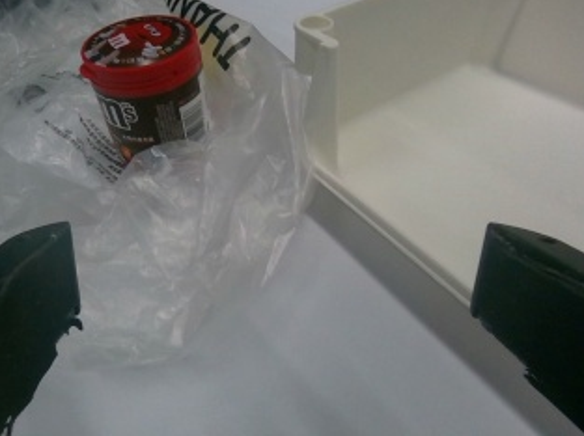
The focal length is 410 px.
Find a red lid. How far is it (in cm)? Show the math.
Location: (140, 53)
Edges: (80, 69), (199, 45)
Size in the image = √((199 − 80)² + (69 − 45)²) = 121 px
Physical size ≈ 6.4 cm
Distance from the camera = focal length × physical size ÷ size in the image = 410 × 6.4 ÷ 121 = 21.7 cm
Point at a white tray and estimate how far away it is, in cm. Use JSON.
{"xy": [471, 105], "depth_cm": 27.2}
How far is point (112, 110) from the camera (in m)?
0.223
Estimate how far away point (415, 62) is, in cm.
26.6
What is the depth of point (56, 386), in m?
0.171
